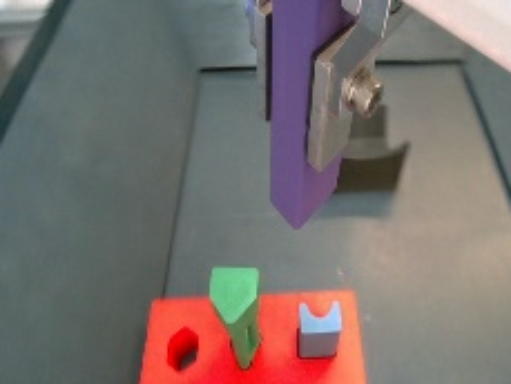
The estimated length of the green peg @ column 235, row 295 is 0.081m.
The range from the camera to the green peg @ column 235, row 295 is 0.287m.
